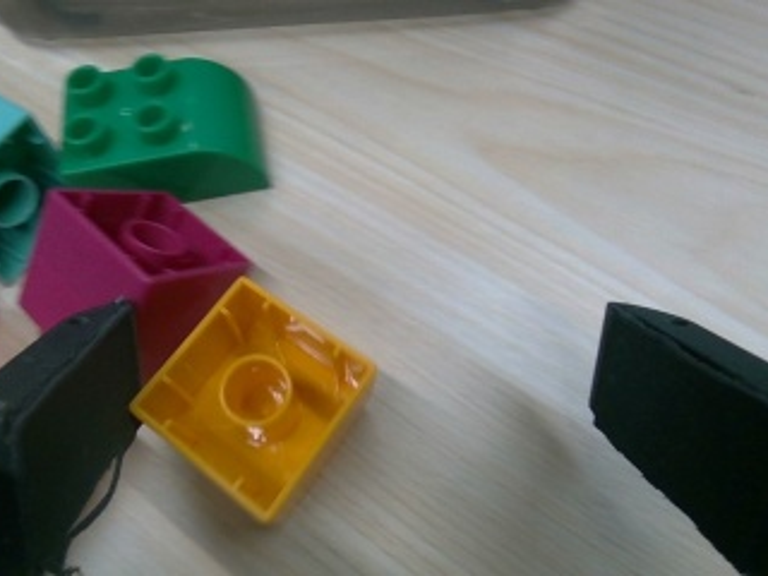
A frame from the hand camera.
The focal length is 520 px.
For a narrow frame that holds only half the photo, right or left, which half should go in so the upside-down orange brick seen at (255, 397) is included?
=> Left
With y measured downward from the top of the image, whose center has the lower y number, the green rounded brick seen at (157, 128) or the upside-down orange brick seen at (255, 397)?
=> The green rounded brick
